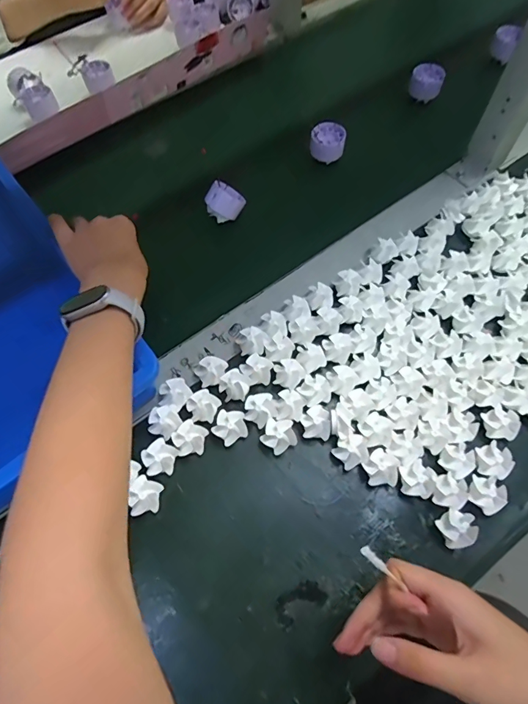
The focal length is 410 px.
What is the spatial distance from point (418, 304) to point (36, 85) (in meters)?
0.646

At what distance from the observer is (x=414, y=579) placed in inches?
11.27

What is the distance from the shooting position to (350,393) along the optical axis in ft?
1.355

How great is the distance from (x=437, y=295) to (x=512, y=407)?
0.141 meters

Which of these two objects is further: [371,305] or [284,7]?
[284,7]

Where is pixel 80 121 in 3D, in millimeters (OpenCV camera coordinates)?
(-271, -341, 603)

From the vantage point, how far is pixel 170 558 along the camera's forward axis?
0.377 m

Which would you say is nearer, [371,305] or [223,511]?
[223,511]

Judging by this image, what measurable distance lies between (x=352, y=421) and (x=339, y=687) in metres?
0.219

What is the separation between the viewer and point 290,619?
0.349m

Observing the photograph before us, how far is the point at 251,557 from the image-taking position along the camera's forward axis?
0.368 m

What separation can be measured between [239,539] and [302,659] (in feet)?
0.346

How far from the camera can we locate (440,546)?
370 mm

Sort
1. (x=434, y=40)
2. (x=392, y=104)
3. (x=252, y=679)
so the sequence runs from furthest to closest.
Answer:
(x=434, y=40)
(x=392, y=104)
(x=252, y=679)

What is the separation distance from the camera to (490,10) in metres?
0.953

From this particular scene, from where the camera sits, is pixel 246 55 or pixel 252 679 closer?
pixel 252 679

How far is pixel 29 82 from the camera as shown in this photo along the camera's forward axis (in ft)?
2.076

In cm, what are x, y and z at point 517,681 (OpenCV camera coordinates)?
(15.2, 19.7, 24.5)

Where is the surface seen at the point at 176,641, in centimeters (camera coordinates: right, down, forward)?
(-7.4, 24.3, 34.3)

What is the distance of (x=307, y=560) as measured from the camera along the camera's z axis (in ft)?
1.209

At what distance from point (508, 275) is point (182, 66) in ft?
1.823

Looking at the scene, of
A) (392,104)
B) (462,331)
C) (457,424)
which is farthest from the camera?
(392,104)

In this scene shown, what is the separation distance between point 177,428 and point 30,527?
20.1cm
